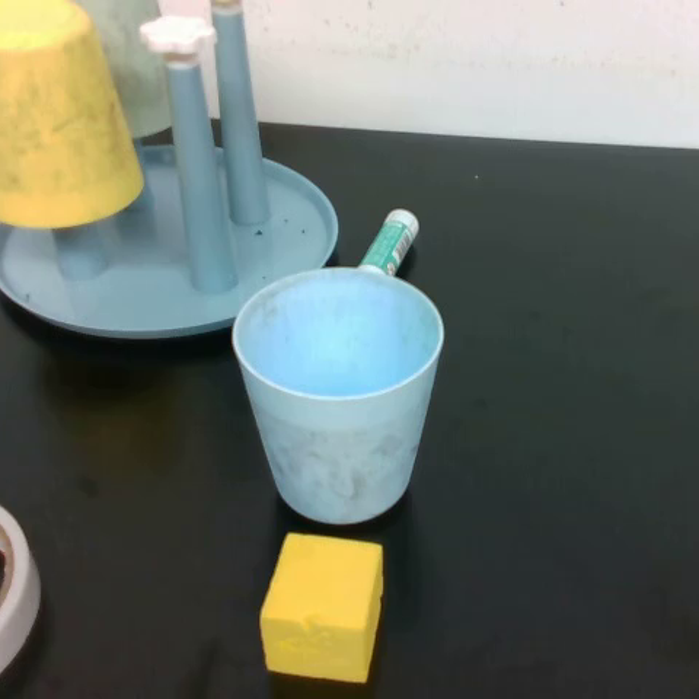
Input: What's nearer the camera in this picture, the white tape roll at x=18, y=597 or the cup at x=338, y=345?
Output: the white tape roll
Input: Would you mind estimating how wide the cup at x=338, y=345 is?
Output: approx. 67 mm
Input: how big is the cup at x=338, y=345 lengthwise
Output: approx. 100 mm
